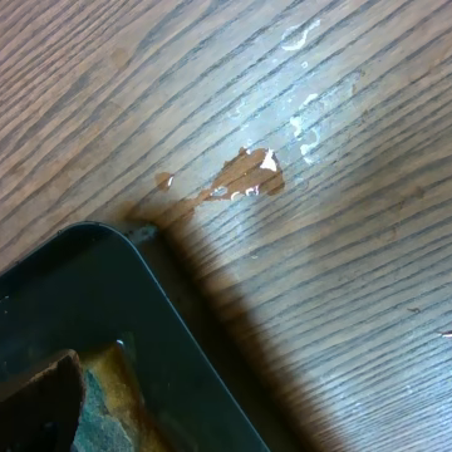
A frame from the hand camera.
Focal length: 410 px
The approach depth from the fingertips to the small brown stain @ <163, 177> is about 13.3 cm.
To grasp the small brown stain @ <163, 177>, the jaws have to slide left.
